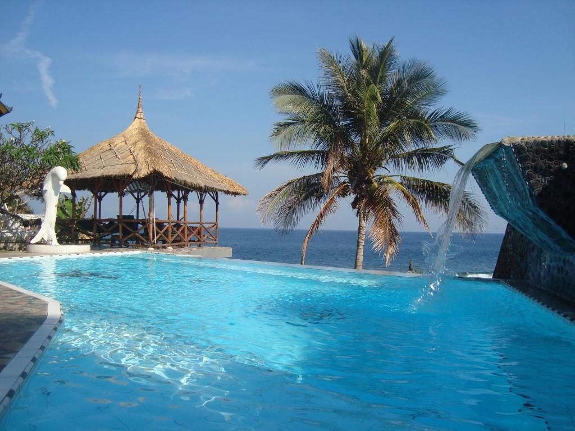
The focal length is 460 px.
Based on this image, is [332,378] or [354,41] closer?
[332,378]

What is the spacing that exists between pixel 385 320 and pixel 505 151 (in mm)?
2360

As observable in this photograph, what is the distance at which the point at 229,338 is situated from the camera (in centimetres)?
457

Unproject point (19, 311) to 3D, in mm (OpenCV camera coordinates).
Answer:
(-2610, 934, 4453)

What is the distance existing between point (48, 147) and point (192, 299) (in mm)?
8998

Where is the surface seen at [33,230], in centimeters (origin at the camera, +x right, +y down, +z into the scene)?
(-722, 42, 1301)

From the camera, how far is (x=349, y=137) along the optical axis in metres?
11.1

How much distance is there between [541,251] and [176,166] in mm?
10197

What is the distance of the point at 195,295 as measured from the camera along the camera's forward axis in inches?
271

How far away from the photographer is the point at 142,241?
1359cm

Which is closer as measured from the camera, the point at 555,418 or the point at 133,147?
the point at 555,418

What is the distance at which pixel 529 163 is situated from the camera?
4.70 metres

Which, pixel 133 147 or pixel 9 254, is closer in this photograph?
pixel 9 254

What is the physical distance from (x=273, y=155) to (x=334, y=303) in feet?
19.8

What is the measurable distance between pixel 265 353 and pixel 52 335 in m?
1.81

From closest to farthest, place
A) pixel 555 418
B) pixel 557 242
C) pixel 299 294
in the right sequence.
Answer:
pixel 555 418, pixel 557 242, pixel 299 294

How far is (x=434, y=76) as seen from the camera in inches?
420

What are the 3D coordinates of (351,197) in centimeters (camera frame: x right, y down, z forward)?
(164, -47, 1166)

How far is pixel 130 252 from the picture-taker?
1190 cm

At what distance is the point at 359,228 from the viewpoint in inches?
452

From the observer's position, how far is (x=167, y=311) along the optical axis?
5.65 m

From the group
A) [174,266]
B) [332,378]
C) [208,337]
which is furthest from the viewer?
[174,266]

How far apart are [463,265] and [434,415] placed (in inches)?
1373
